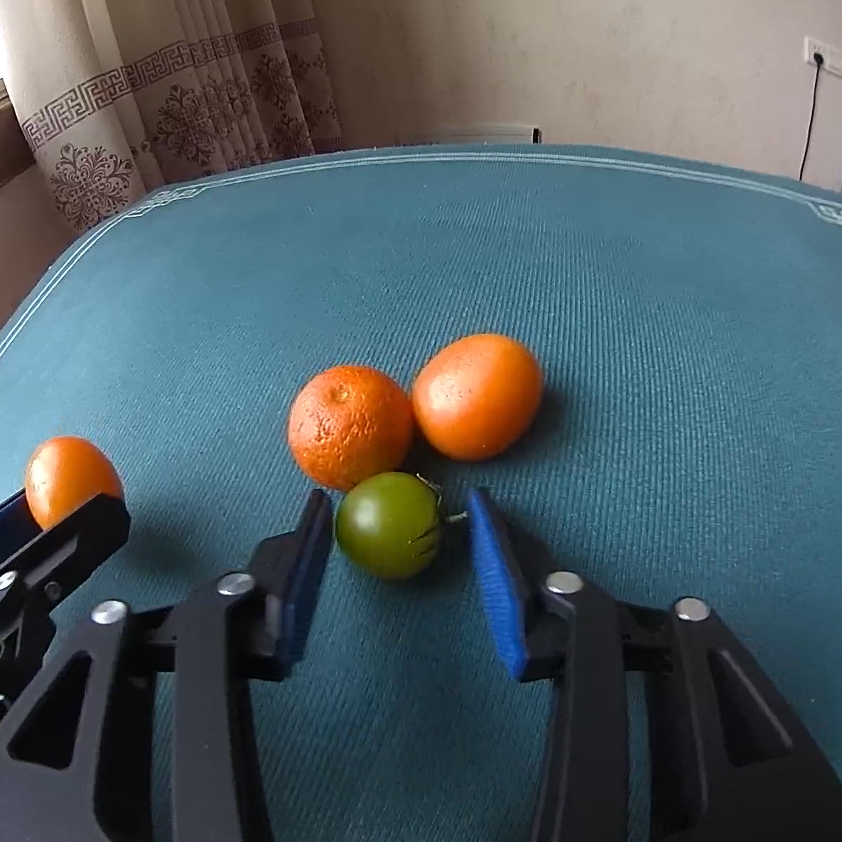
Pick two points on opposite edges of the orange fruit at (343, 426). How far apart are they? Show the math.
Actual span ≈ 3.8 cm
Endpoints: (291, 450), (407, 398)
Span in the image = √((407 - 291)² + (450 - 398)²) = 127 px
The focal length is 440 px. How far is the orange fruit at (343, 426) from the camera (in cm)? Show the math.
Distance from the camera = focal length × actual span / span in the image = 440 × 3.8 / 127 = 13.2 cm
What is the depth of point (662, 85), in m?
0.829
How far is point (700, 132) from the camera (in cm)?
88.4
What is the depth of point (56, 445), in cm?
11.4
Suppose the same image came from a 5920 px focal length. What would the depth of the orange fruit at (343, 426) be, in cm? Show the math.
Distance from the camera = focal length × actual span / span in the image = 5920 × 3.8 / 127 = 177.1 cm
